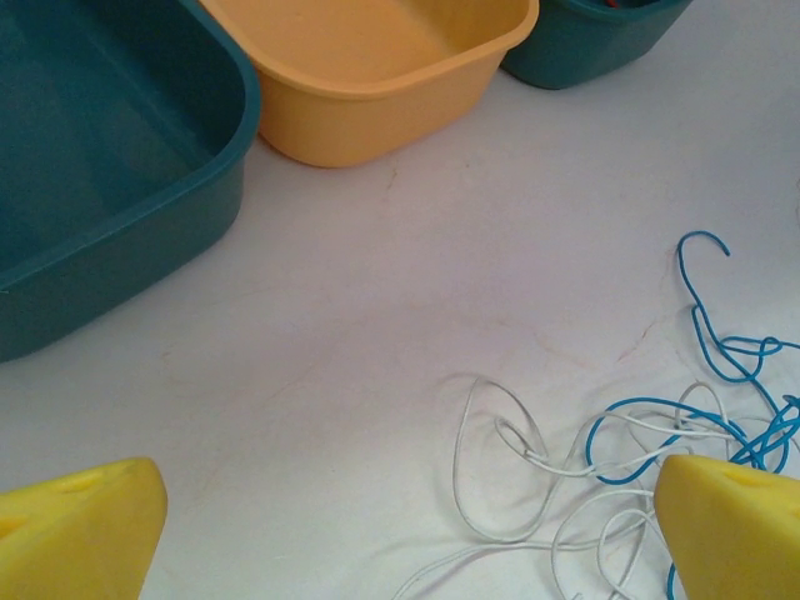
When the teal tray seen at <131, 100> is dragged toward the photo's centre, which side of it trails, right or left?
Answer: left
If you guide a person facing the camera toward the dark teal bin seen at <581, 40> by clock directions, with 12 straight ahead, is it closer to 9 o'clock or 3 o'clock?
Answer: 9 o'clock
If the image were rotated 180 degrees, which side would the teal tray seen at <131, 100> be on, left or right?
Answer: right
